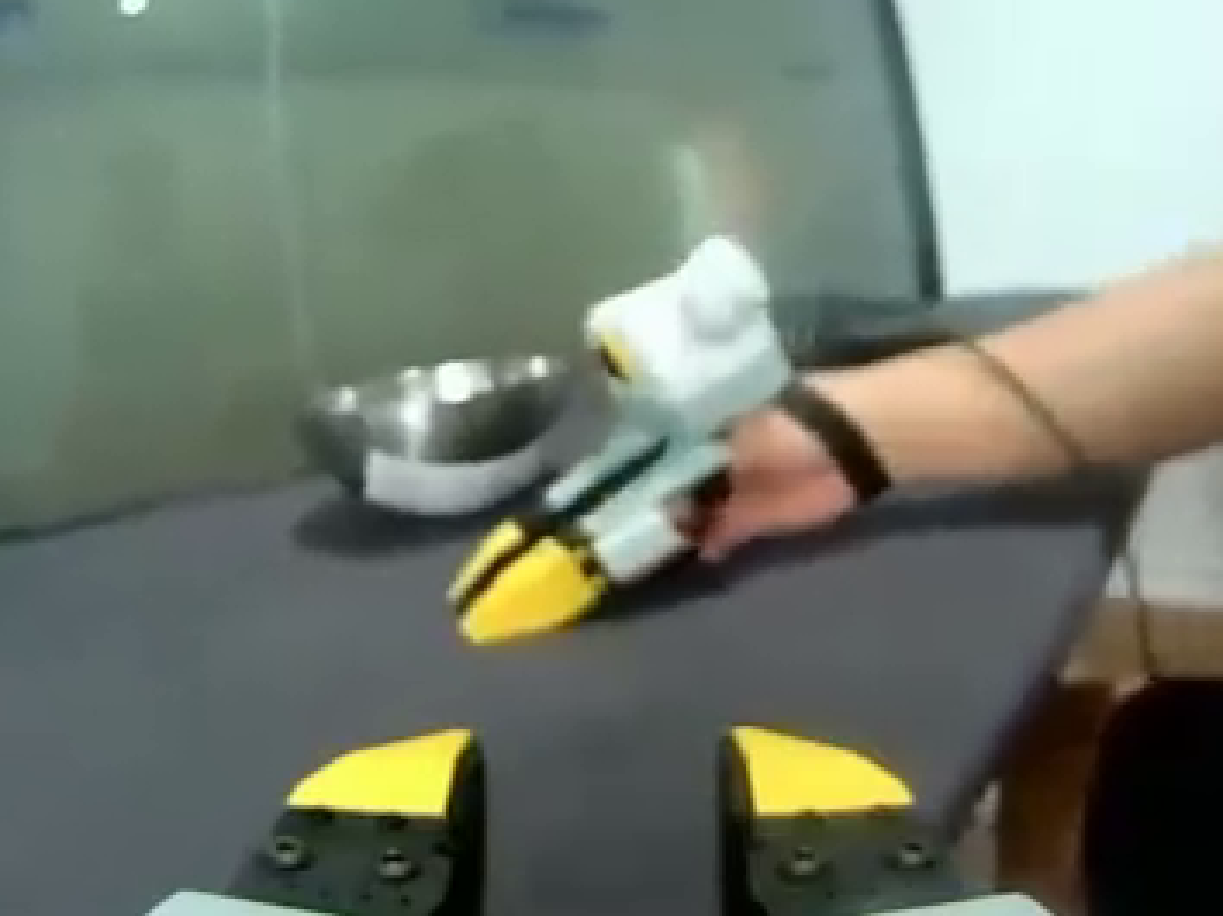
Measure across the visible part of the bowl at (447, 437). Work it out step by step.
Actual size ≈ 15.7 cm
Opposite edges: (306, 446), (547, 432)
Size in pixels = √((547 - 306)² + (446 - 432)²) = 241 px
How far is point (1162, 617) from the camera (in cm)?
118.2
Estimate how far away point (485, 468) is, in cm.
44.0
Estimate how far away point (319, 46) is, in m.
0.744
